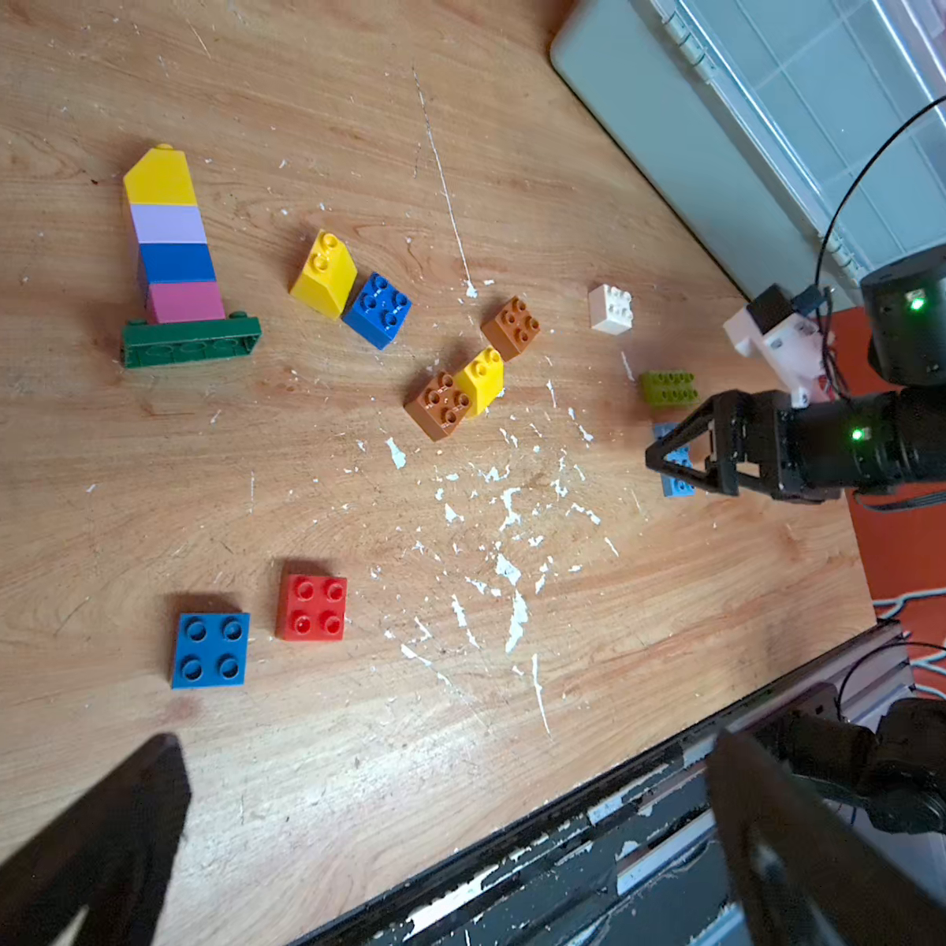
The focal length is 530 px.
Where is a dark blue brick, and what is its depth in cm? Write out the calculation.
Pixel: (379, 310)
Opposite edges: (362, 335), (395, 288)
Apparent size = √((395 − 362)² + (335 − 288)²) = 57 px
True size ≈ 3.6 cm
Distance = focal length × true size / apparent size = 530 × 3.6 / 57 = 33.5 cm
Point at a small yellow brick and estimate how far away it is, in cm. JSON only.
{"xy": [326, 277], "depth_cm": 31.1}
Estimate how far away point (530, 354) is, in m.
0.422
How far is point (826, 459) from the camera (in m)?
0.348
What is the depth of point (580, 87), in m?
0.501
